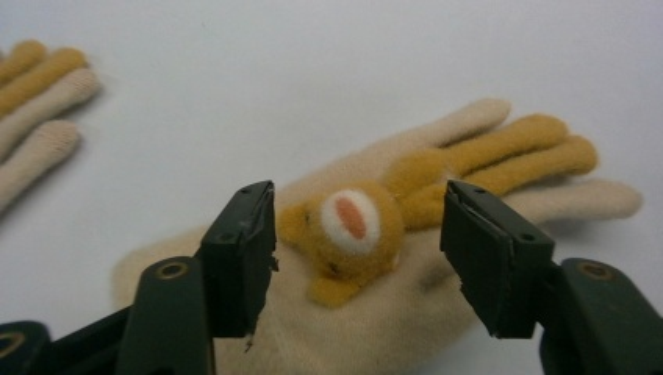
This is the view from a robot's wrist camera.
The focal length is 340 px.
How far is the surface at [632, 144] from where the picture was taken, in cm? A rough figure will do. 17
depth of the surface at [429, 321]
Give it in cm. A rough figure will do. 10
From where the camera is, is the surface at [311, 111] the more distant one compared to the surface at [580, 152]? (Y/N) Y
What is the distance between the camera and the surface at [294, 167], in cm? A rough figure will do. 16
